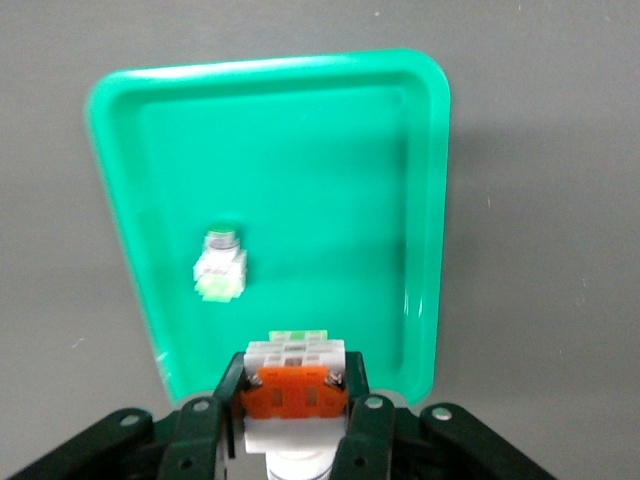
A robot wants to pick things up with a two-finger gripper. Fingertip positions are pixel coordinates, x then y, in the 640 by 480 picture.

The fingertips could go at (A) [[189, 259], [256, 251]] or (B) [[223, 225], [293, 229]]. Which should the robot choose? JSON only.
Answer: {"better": "A", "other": "finger_hits_object"}

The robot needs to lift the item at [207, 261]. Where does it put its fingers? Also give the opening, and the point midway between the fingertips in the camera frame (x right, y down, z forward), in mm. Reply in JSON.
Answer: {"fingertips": [[190, 256], [257, 258]], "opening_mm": 61, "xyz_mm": [-89, 12, 348]}

